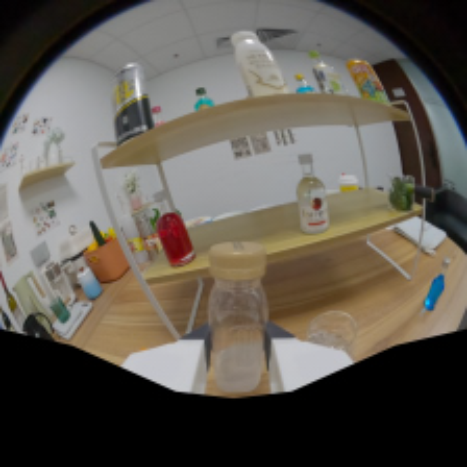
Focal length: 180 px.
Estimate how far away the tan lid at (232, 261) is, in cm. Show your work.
Physical size ≈ 3.0 cm
Edge pixels: (209, 261), (265, 261)
Size in pixels = 265 - 209 = 56 px
Depth = focal length · physical size / size in pixels = 180 · 3.0 / 56 = 9.6 cm
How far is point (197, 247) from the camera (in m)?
0.28
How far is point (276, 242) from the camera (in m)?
0.22
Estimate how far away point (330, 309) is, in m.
0.27
